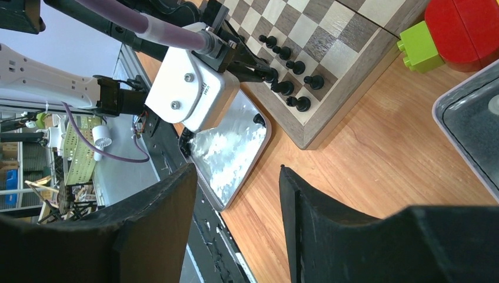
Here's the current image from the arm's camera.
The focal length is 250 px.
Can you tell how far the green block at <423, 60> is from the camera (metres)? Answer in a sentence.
From the viewpoint of this photo, the green block at <423, 60> is 0.202 m away.

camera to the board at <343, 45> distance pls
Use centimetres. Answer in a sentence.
Along the camera's viewing axis, the board at <343, 45> is 25.6 cm out.

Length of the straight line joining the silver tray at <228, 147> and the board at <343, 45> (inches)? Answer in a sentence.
Going straight from the silver tray at <228, 147> to the board at <343, 45> covers 9.1 in.

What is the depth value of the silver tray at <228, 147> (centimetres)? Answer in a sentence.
The camera is separated from the silver tray at <228, 147> by 41.3 cm.

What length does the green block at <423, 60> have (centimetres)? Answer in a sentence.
The actual length of the green block at <423, 60> is close to 4.0 cm.

